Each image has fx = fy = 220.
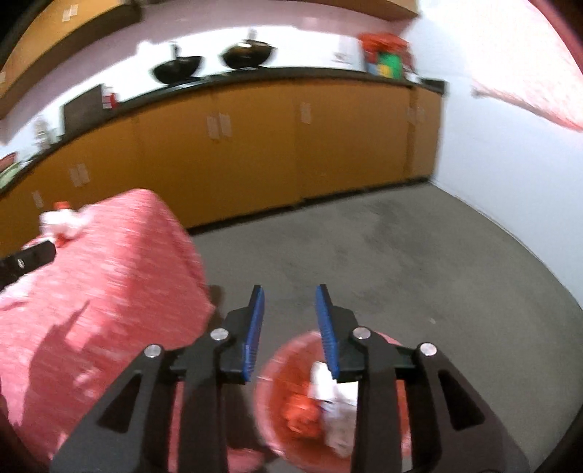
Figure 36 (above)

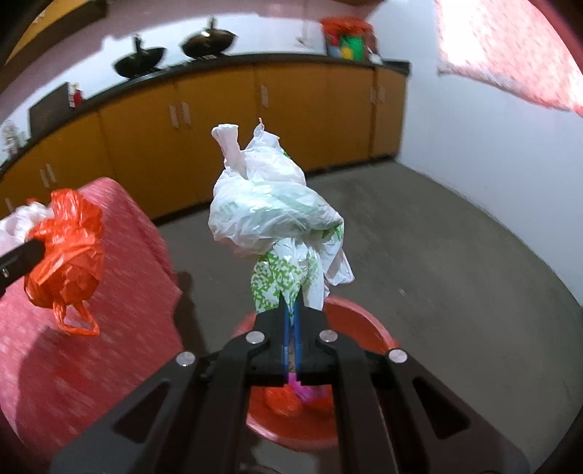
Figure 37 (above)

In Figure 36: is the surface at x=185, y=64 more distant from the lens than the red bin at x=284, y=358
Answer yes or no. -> Yes.
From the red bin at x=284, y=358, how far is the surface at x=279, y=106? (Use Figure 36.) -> Just about 1004 mm.
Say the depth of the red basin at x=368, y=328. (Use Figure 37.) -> Depth: 360 mm.
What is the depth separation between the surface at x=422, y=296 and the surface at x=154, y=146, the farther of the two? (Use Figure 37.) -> 149 mm, approximately.
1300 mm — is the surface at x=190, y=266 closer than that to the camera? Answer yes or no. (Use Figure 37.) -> Yes.
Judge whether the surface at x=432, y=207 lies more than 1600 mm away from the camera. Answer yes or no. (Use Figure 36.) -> No.
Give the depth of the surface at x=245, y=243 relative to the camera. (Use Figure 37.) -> Looks like 130 mm.
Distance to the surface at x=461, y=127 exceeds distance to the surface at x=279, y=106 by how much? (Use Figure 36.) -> About 180 mm.
